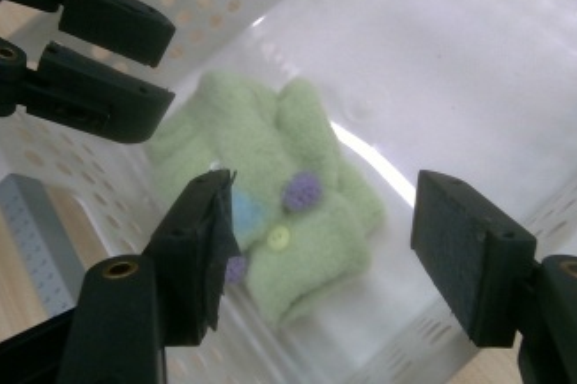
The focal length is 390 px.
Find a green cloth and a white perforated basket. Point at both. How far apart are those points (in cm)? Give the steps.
Green cloth: pixel (248, 130), depth ≈ 15.5 cm
White perforated basket: pixel (482, 61), depth ≈ 20.5 cm
Difference across the image ≈ 12.7 cm
Depth difference = 20.5 - 15.5 = 5.0 cm
Total distance = √(difference across the image² + depth difference²) = √(12.7² + 5.0²) = 13.6 cm
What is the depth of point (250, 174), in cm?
15.2
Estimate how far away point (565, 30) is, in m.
0.200
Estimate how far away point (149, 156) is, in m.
0.186
